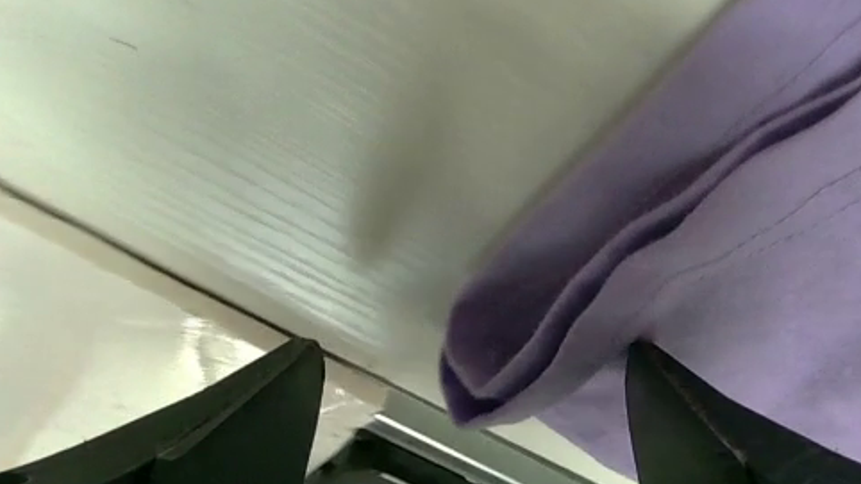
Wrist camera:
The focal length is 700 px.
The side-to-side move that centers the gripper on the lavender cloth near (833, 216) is 6 centimeters right.
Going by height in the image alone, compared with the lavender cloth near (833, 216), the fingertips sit lower.
